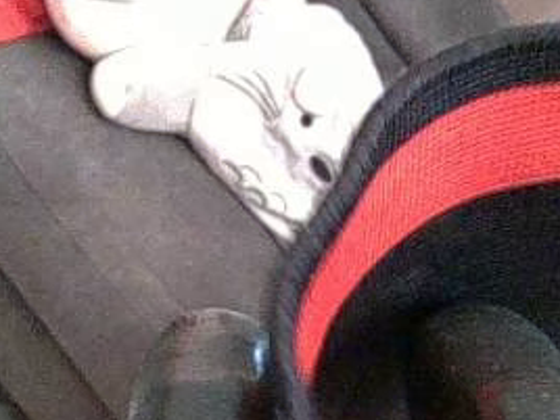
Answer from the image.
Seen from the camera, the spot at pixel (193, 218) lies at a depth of 103 centimetres.
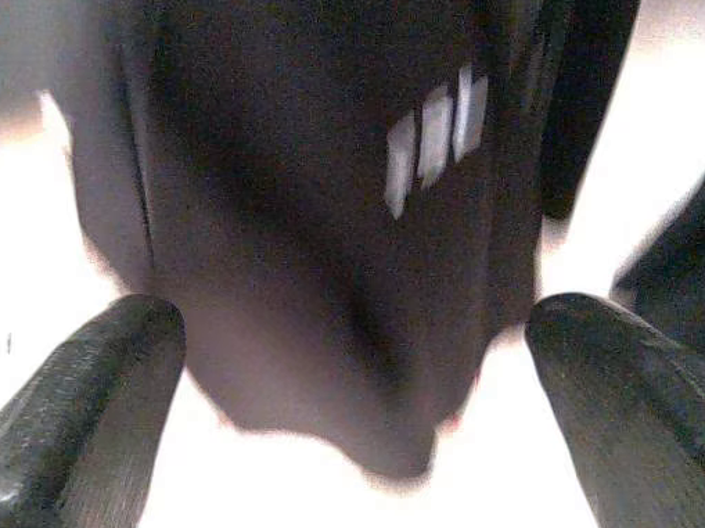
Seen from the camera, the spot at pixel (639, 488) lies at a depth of 7 centimetres.
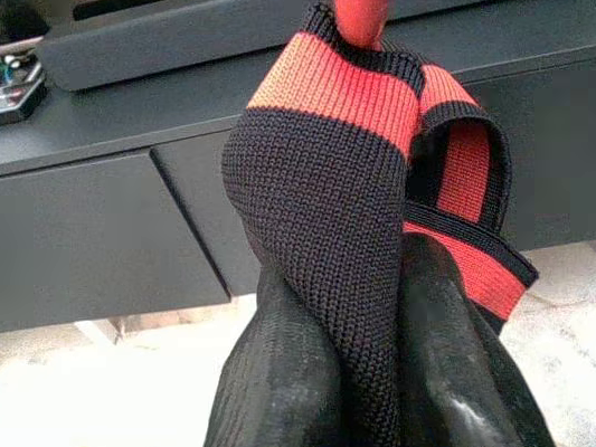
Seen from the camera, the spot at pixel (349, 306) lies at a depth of 6 centimetres.
